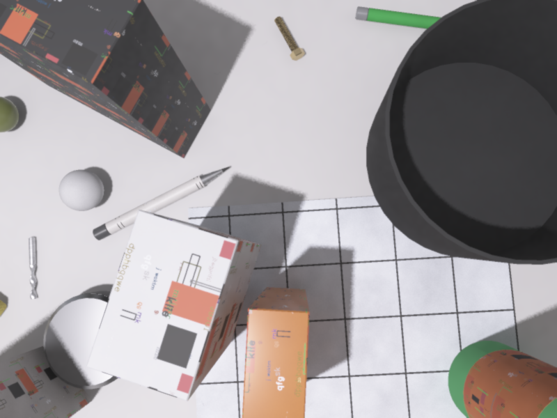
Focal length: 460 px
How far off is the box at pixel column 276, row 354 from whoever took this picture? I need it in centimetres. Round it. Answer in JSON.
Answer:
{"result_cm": 27}
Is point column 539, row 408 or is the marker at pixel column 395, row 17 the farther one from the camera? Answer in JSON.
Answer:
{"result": "marker at pixel column 395, row 17"}
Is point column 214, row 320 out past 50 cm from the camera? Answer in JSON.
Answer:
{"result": false}
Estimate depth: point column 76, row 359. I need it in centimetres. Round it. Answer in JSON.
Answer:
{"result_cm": 41}
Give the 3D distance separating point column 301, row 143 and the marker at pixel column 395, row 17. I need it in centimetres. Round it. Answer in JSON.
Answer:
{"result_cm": 15}
